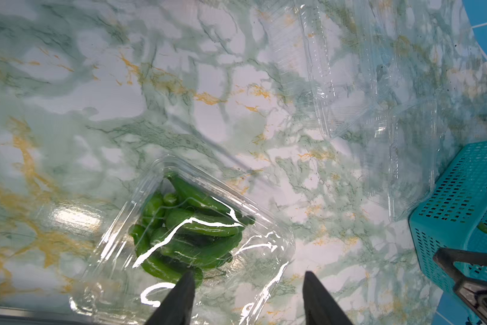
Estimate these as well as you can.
how far in front of the tool tip is the green pepper at [178, 215], along the approach
(1) 0.095 m (2) 0.177 m
(1) 0.095 m
The green pepper at [178, 215] is to the right of the end effector, true?
(1) No (2) Yes
(1) No
